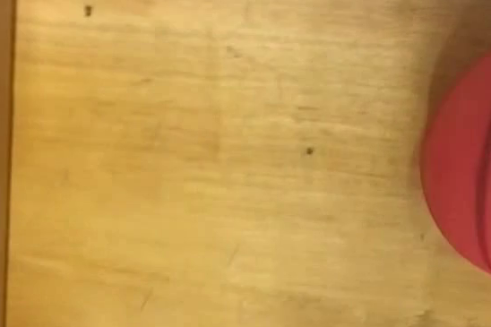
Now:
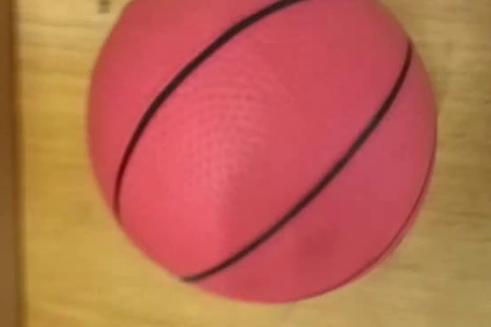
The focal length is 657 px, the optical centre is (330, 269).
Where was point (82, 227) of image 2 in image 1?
[61, 190]
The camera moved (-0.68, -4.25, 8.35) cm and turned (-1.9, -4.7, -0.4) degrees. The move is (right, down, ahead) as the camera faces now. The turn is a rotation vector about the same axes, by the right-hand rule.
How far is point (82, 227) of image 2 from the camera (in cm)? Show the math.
Match in image 1: (61, 190)
Lens distortion: small
Corrected for the turn = (61, 190) rotated by (1.9, 4.7, 0.4) degrees = (122, 169)
Disparity in y = 169 - 227 = -58 px
Pixels from centre = 169 - 269 = -100 px
Depth = (focal length * move down - pixels from centre * move ahead) / disparity = (657 * (-4.25) - (-100) * 8.35) / (-58) = (-2792.25 - (-835)) / (-58) = -1957.25 / (-58) = 33.7 cm
